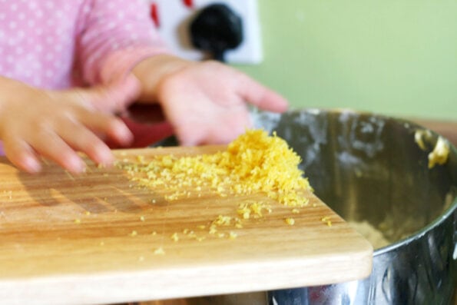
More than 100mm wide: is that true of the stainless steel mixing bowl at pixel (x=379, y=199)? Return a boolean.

true

